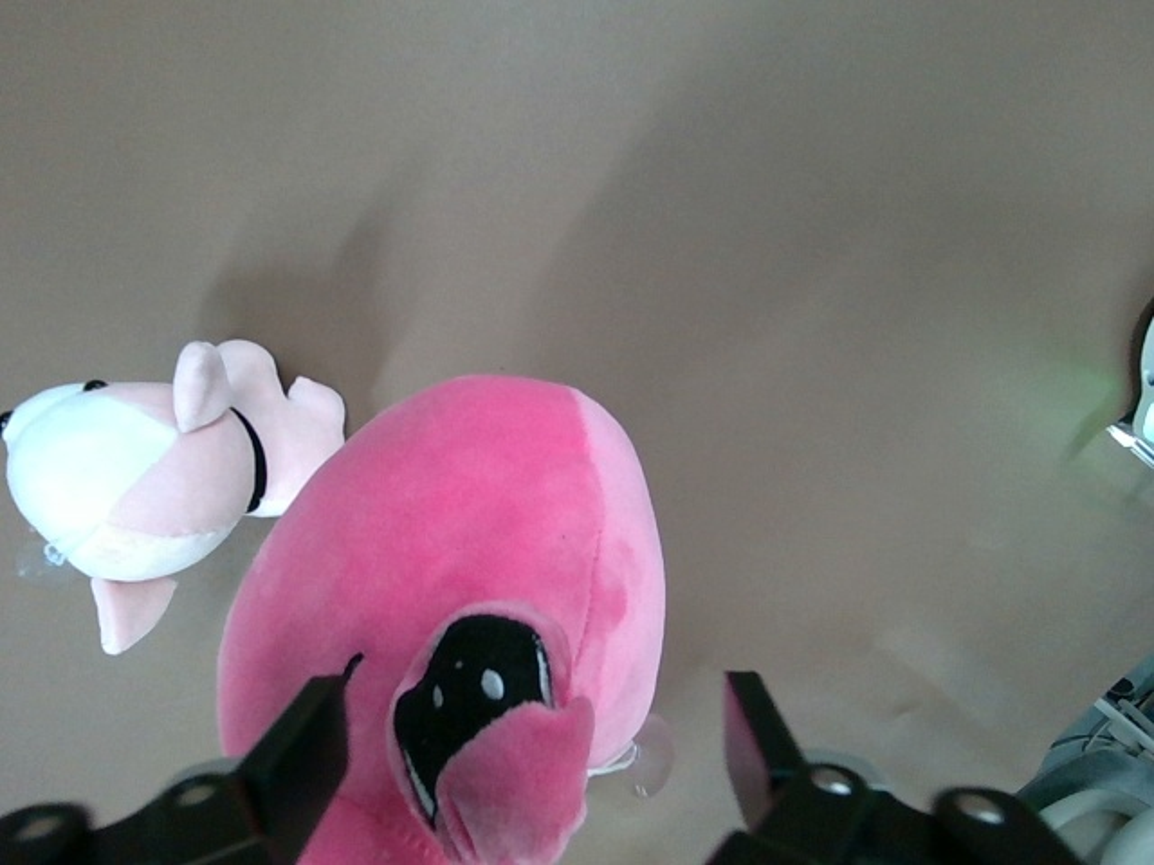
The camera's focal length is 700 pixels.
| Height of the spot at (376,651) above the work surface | 34.2 cm. |
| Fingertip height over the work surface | 34.6 cm. |
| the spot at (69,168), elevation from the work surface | 0.0 cm. |
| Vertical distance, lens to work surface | 48.0 cm. |
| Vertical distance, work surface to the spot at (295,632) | 33.3 cm. |
